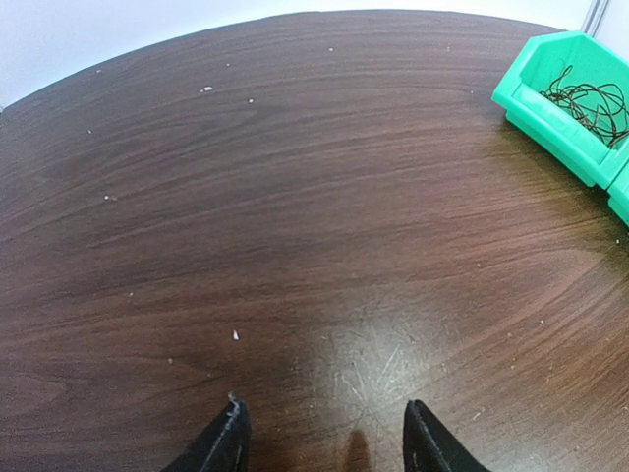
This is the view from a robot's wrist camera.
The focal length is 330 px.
camera range gap the spot at pixel (351, 48) over the spot at pixel (85, 398) - 0.180 m
true distance the spot at pixel (88, 133) to the spot at pixel (175, 165) - 0.134 m
true distance the spot at pixel (504, 373) to the spot at pixel (240, 79) - 0.320 m
depth to the spot at pixel (88, 133) - 0.257 m
farther from lens, the spot at pixel (240, 79) or the spot at pixel (196, 195) - the spot at pixel (240, 79)
range to the spot at pixel (175, 165) - 0.226 m
the spot at pixel (504, 373) camera range - 0.148 m
